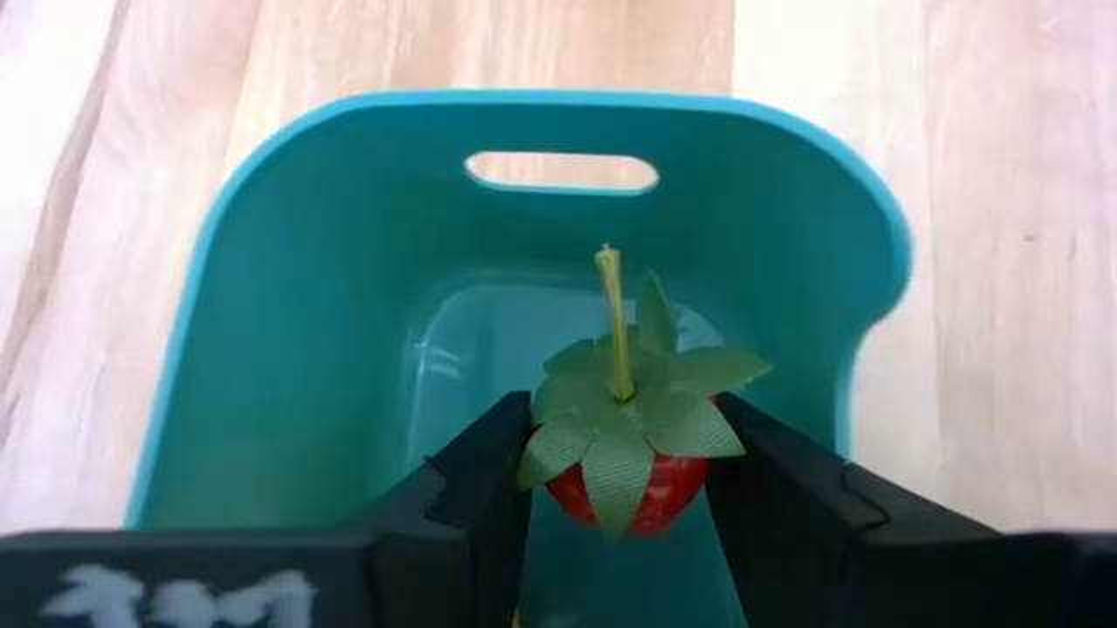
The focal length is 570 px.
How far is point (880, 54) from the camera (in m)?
0.14
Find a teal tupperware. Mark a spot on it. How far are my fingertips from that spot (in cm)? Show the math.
Where the fingertips would meet: at (615, 413), depth ≈ 10.9 cm
Teal tupperware: at (393, 286), depth ≈ 13.3 cm
Forward = object depth − fingertip depth = 13.3 − 10.9 = 2.4 cm
Right of the fingertips ≈ -5.0 cm
Down from the fingertips ≈ -2.5 cm
Straight-line distance = √(forward² + right² + down²) = √(2.4² + (-5.0)² + (-2.5)²) = 6.1 cm
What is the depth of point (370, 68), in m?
0.16
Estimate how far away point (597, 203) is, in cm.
11.0
